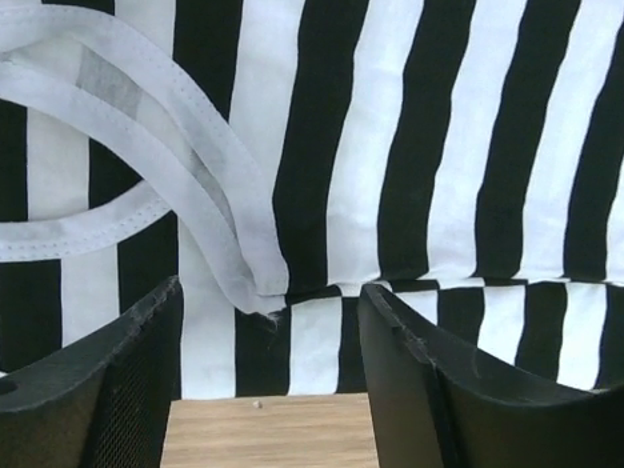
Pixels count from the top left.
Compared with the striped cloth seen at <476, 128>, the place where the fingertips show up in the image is lower.
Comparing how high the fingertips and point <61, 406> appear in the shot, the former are higher.
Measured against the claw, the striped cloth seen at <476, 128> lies right.
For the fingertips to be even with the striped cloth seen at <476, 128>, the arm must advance 2.6 inches.
